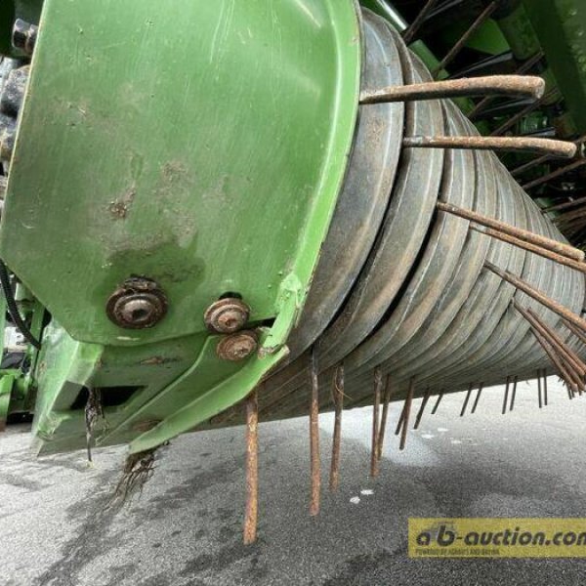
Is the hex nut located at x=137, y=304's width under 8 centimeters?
Yes.
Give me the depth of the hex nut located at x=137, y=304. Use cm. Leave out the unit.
26.6
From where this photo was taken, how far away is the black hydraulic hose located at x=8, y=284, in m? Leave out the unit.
0.538
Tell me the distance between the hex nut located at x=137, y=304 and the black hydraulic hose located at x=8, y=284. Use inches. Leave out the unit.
14.7
